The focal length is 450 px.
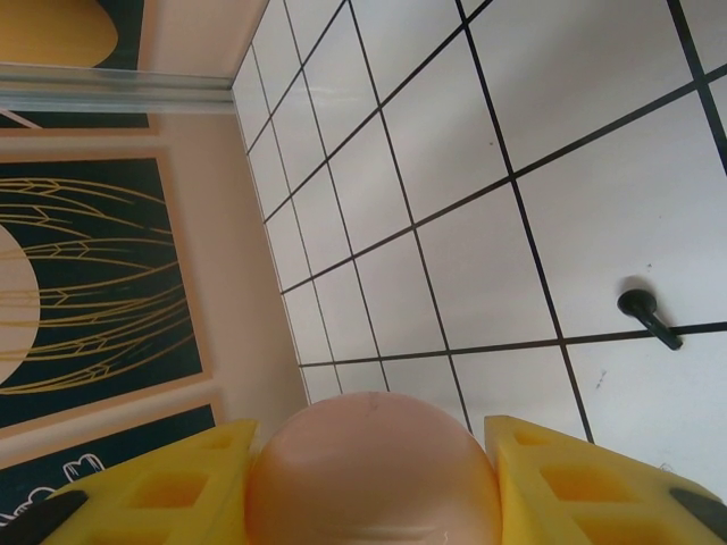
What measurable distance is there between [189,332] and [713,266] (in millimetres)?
572

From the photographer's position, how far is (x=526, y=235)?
0.867 feet

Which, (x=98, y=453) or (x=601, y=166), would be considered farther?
(x=98, y=453)

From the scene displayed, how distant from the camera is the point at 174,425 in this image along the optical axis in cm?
57.5

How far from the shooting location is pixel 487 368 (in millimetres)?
309

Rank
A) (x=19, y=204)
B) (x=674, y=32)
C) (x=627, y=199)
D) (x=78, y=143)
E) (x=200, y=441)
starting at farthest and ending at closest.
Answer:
1. (x=78, y=143)
2. (x=19, y=204)
3. (x=627, y=199)
4. (x=674, y=32)
5. (x=200, y=441)

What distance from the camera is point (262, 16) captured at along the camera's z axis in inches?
20.24

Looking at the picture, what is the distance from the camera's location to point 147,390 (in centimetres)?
56.8

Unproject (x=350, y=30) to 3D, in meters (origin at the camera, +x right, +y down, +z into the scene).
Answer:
(-0.011, -0.206, 0.372)

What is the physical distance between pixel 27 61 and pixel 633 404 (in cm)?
70.5

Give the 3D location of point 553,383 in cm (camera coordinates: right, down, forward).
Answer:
(11.3, 6.3, 26.6)

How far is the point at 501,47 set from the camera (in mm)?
255

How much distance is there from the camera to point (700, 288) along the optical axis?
0.194m

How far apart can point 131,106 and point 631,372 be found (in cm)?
66.5

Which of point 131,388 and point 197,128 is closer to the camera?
point 131,388

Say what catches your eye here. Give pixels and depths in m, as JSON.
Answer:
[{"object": "pink case", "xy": [375, 471], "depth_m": 0.074}]

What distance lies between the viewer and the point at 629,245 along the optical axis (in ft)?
0.707

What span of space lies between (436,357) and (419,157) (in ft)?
0.504
